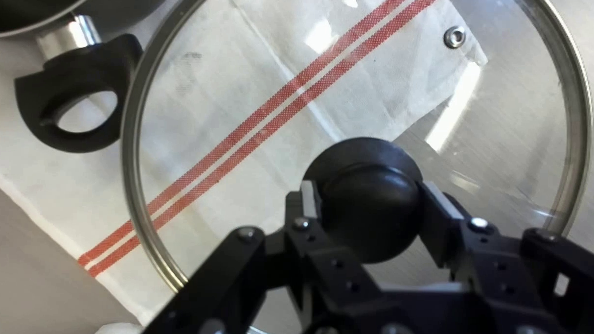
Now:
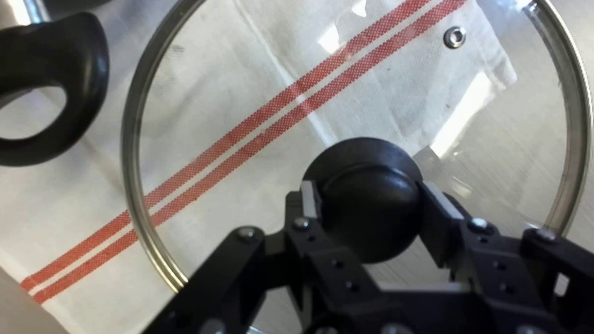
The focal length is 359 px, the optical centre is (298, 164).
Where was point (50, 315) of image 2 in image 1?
[102, 286]
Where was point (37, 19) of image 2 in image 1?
[92, 41]
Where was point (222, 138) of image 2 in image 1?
[237, 128]
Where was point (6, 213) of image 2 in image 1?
[64, 201]
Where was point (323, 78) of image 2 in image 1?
[318, 71]
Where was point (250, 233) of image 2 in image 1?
on the gripper
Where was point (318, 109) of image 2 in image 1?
[316, 98]
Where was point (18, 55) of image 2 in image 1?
[81, 69]
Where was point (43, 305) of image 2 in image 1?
[96, 277]
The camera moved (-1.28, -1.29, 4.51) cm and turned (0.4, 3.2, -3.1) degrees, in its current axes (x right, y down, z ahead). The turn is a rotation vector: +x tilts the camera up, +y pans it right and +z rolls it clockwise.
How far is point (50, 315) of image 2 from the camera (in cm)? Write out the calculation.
In image 1: (102, 286)
Lens distortion: small
Without the rotation = (102, 286) rotated by (-0.4, -3.2, 3.1) degrees = (68, 281)
Shift in y = 281 − 315 = -34 px
Pixels from centre = 281 − 164 = 117 px
Depth = (focal length × move down − pixels from centre × move ahead) ÷ shift = (359 × (-1.29) − 117 × 4.51) ÷ (-34) = (-463.11 − 527.67) ÷ (-34) = -990.78 ÷ (-34) = 29.1 cm
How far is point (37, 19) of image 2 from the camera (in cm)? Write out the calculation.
In image 1: (92, 41)
Lens distortion: small
Without the rotation = (92, 41) rotated by (-0.4, -3.2, 3.1) degrees = (72, 28)
Shift in x = 72 − 37 = 35 px
Pixels from centre = 72 − 298 = -226 px
Depth = (focal length × move right − pixels from centre × move ahead) ÷ shift = (359 × (-1.28) − (-226) × 4.51) ÷ 35 = (-459.52 − (-1019.26)) ÷ 35 = 559.74 ÷ 35 = 16.0 cm
